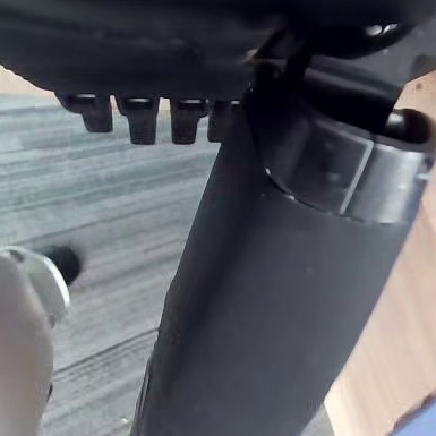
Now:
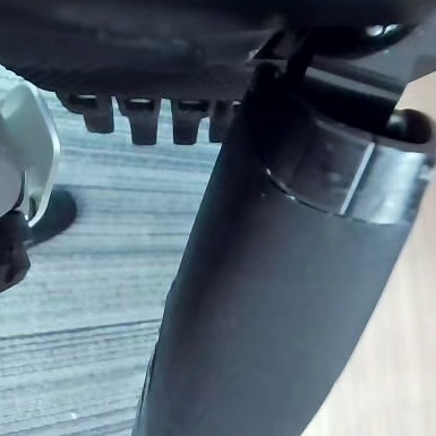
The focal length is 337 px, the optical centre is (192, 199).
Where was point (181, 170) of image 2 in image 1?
[156, 186]
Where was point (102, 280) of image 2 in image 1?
[115, 302]
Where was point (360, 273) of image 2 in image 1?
on the gripper
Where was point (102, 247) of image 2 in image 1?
[107, 275]
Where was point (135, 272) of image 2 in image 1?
[141, 287]
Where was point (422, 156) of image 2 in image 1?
on the gripper
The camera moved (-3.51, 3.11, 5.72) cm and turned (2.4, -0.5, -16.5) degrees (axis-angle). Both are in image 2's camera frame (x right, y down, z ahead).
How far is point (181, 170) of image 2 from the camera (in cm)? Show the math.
Same point in image 1: (156, 186)
Lens distortion: small
Corrected for the turn = (156, 186) rotated by (-2.4, 0.5, 16.5) degrees = (162, 191)
Shift in y = 191 - 170 = 21 px
Pixels from centre = 191 - 199 = -8 px
Depth = (focal length × move down - pixels from centre × move ahead) / shift = (337 × 3.11 - (-8) × 5.72) / 21 = (1048.07 - (-45.76)) / 21 = 1093.83 / 21 = 52.1 cm
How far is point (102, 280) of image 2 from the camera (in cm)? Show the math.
Same point in image 1: (115, 302)
Lens distortion: small
Corrected for the turn = (115, 302) rotated by (-2.4, 0.5, 16.5) degrees = (89, 291)
Shift in x = 89 - 102 = -13 px
Pixels from centre = 89 - 192 = -103 px
Depth = (focal length × move right - pixels from centre × move ahead) / shift = (337 × (-3.51) - (-103) × 5.72) / (-13) = (-1182.87 - (-589.16)) / (-13) = -593.71 / (-13) = 45.7 cm
